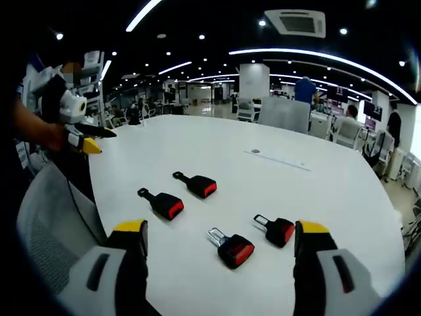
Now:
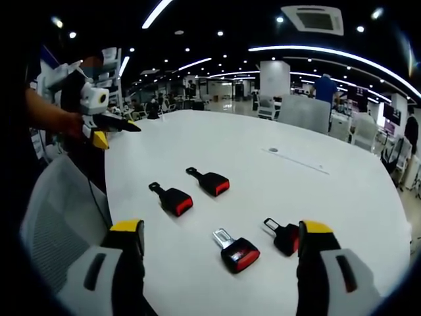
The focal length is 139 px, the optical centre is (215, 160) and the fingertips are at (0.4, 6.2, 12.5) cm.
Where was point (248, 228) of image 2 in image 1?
[239, 225]
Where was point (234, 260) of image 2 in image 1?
[232, 256]
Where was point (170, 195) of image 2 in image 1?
[160, 199]
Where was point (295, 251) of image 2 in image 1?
[286, 242]
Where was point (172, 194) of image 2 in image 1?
[162, 199]
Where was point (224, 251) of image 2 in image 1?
[220, 248]
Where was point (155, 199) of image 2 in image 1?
[145, 205]
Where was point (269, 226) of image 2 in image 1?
[259, 222]
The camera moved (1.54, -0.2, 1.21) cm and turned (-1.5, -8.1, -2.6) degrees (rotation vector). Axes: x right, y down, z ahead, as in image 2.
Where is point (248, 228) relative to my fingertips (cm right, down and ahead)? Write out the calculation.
In image 1: (239, 225)
Lens distortion: too large to triangulate
Depth ≈ 24.1 cm
Right of the camera ≈ 6.4 cm
Down from the camera ≈ 13.0 cm
From the fingertips = (right, down, depth) − fingertips = (6.4, 13.0, 24.1) − (0.4, 6.2, 12.5) = (6.0, 6.8, 11.6) cm
Between the fingers? no
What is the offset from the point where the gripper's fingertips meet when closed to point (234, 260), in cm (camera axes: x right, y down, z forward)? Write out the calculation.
In image 1: (232, 256)
Lens distortion: too large to triangulate
Depth ≈ 16.2 cm
Right of the camera ≈ 2.7 cm
Down from the camera ≈ 14.5 cm
From the fingertips = (right, down, depth) − fingertips = (2.7, 14.5, 16.2) − (0.4, 6.2, 12.5) = (2.3, 8.3, 3.7) cm
Between the fingers? no
